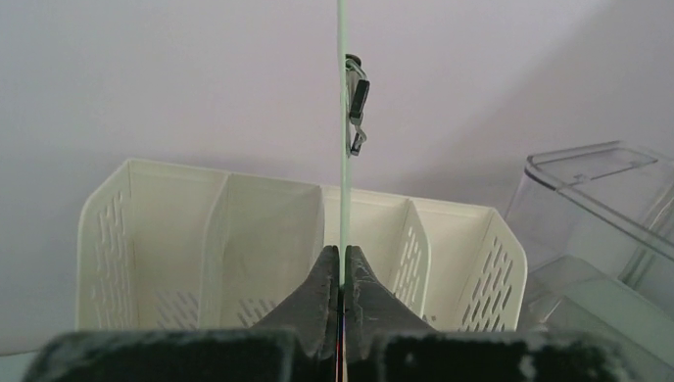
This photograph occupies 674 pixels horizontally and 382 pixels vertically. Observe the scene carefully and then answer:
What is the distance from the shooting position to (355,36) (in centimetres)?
43.1

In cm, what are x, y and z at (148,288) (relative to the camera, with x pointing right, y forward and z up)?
(-18.0, 40.4, -9.3)

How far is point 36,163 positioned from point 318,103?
0.897ft

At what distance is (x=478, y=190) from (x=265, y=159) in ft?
1.021

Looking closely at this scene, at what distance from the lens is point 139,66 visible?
1.257 feet

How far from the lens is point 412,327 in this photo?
76 millimetres

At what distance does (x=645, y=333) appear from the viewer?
49.3 centimetres

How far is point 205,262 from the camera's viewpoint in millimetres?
297

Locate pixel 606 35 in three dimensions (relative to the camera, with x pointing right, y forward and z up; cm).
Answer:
(35.1, 53.8, 20.2)

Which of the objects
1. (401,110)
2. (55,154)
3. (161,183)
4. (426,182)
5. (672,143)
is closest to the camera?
(161,183)

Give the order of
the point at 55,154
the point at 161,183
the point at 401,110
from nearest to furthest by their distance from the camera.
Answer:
the point at 161,183
the point at 55,154
the point at 401,110

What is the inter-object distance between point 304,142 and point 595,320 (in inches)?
16.98

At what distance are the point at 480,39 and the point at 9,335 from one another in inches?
24.65

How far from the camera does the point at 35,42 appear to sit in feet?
1.153

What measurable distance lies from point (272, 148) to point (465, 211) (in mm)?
214

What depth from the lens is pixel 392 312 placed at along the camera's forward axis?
3.35 inches

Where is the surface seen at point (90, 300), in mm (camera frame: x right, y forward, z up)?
(-175, 300, -78)

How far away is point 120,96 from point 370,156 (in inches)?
10.58

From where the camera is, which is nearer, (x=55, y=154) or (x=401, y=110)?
(x=55, y=154)

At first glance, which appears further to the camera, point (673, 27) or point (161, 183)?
point (673, 27)

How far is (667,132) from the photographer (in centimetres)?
68.1

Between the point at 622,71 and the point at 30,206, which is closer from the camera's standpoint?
the point at 30,206

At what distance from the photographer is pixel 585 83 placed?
0.566 meters
